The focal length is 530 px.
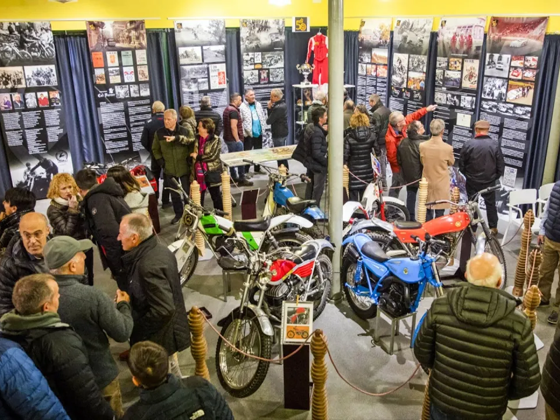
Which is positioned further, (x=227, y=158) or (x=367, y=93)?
(x=367, y=93)

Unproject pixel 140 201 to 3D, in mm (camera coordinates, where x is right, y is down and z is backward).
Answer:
(-1293, -79, -5058)

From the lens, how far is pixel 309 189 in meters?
7.19

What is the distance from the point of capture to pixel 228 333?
401 cm

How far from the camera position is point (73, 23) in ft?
26.8

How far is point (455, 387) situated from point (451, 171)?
5.03 metres

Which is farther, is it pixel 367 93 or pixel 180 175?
pixel 367 93

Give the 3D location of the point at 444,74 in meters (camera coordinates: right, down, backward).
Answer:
(2.41, -1.98, -7.64)

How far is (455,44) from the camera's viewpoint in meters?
7.33

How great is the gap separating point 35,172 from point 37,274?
6.02 meters

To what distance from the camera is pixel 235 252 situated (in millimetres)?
5491

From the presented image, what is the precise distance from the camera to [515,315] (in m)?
2.51

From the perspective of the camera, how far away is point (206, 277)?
5910 mm

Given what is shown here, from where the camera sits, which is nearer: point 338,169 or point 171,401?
point 171,401

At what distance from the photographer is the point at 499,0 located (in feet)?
22.9

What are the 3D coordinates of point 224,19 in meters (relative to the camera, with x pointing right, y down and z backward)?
(-0.93, -3.23, -9.09)

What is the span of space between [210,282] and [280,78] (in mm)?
5296

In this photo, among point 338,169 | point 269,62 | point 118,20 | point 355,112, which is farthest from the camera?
point 269,62

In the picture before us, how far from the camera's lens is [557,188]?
14.9ft

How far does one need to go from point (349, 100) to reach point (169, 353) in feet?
17.1

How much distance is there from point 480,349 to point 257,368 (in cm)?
184

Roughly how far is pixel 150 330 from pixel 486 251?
3.63m

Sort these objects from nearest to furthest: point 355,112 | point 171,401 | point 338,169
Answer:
point 171,401 → point 338,169 → point 355,112
